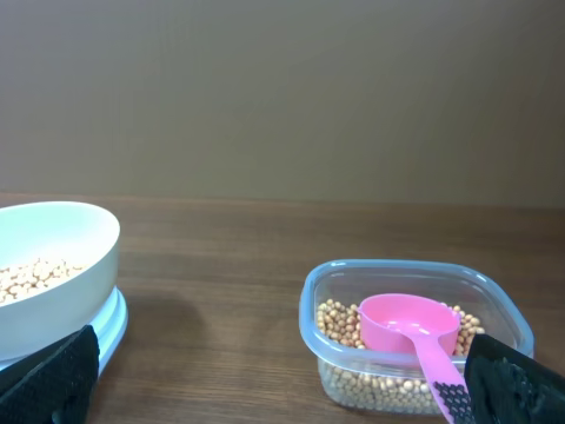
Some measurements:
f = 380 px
<question>Camera distance of the spot at pixel [430, 233] in centimeters? Round it.</question>
<answer>54</answer>
<question>Depth to the spot at pixel [464, 99], please. In centimeters, please. Round it.</question>
<answer>55</answer>
<question>From the camera, how far is the spot at pixel [358, 103] in centimeters? Round it.</question>
<answer>56</answer>
<question>i need the depth for the spot at pixel [420, 33]
In centimeters, please. Round it.</question>
<answer>51</answer>
<question>How much distance separates the camera from the spot at pixel [356, 60] in centimeters? Round it.</question>
<answer>53</answer>
<question>Next: the spot at pixel [236, 160] or the spot at pixel [51, 328], which is closer to the camera?</question>
<answer>spot at pixel [51, 328]</answer>
